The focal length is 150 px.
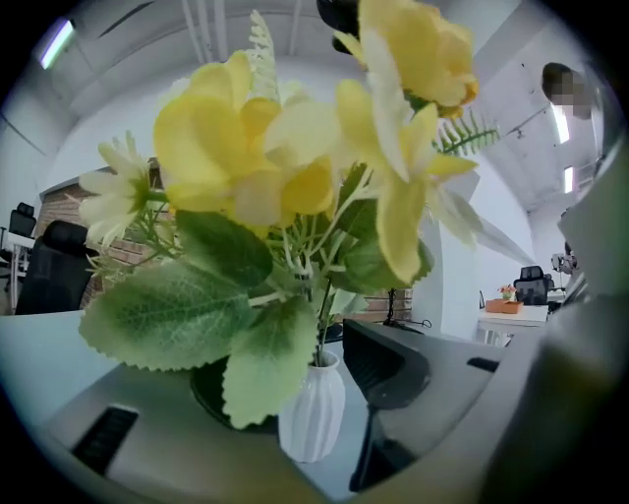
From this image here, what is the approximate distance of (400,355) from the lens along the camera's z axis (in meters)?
0.046

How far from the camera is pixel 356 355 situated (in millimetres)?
75

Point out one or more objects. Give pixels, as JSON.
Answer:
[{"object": "white ribbed vase", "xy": [313, 425]}]
